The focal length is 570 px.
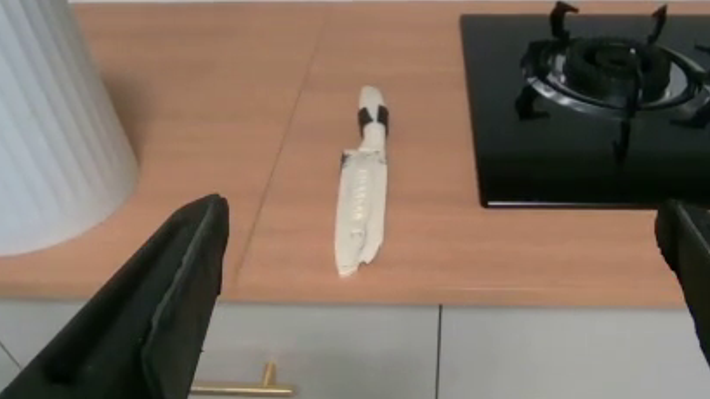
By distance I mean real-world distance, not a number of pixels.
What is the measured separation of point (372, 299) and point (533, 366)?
156mm

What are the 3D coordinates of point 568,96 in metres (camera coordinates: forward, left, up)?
(0.577, -0.223, 0.108)

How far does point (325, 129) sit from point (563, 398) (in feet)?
1.11

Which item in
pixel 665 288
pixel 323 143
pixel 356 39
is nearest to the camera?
pixel 665 288

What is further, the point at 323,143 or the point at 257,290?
the point at 323,143

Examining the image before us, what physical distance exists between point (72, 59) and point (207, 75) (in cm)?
23.5

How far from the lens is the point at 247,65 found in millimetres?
690

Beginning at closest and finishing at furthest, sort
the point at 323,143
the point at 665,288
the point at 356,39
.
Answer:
1. the point at 665,288
2. the point at 323,143
3. the point at 356,39

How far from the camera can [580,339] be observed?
16.13 inches

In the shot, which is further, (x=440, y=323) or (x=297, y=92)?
(x=297, y=92)

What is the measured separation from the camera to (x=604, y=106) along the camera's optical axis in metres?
0.56

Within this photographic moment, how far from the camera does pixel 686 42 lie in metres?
0.66

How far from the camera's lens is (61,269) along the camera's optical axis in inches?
17.52

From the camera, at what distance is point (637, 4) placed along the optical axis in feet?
2.55

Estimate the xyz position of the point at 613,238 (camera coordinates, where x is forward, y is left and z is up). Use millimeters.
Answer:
(422, -202, -31)

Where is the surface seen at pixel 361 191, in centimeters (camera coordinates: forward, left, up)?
(46.7, -0.7, 0.6)

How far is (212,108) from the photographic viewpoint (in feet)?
2.02

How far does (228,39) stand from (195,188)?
30.9 centimetres

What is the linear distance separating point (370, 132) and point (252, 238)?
0.15m

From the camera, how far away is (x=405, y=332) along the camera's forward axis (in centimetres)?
42.3

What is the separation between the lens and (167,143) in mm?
571

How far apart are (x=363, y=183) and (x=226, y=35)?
1.263 feet

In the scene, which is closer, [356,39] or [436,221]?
[436,221]
